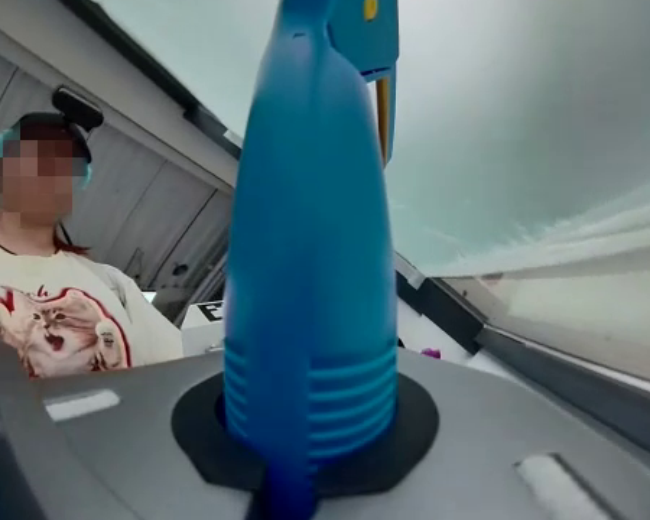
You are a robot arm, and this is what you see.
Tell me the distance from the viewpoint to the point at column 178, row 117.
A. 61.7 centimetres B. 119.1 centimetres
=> B
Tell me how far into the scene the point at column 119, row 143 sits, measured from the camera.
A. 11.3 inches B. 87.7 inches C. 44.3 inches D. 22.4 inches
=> C
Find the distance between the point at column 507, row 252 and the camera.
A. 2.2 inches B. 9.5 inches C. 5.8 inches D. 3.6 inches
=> B
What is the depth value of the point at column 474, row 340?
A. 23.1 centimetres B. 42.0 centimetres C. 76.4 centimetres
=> C
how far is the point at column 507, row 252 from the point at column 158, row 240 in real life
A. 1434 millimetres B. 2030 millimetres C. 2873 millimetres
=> C
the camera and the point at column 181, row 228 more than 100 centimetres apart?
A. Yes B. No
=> A
